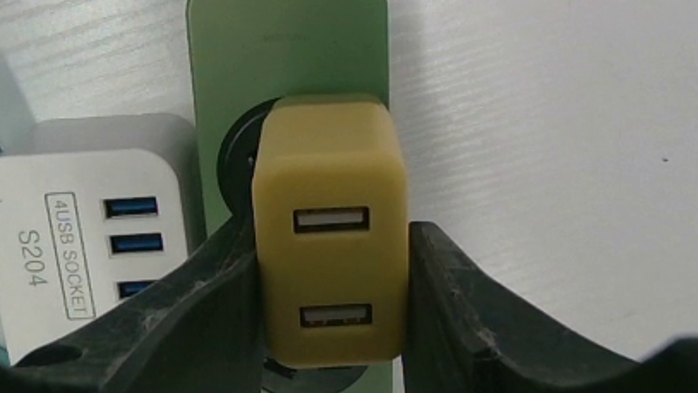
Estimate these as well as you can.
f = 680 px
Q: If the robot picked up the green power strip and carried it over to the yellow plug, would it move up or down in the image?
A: down
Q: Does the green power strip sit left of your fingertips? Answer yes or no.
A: yes
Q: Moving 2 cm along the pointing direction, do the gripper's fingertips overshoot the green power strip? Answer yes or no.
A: no
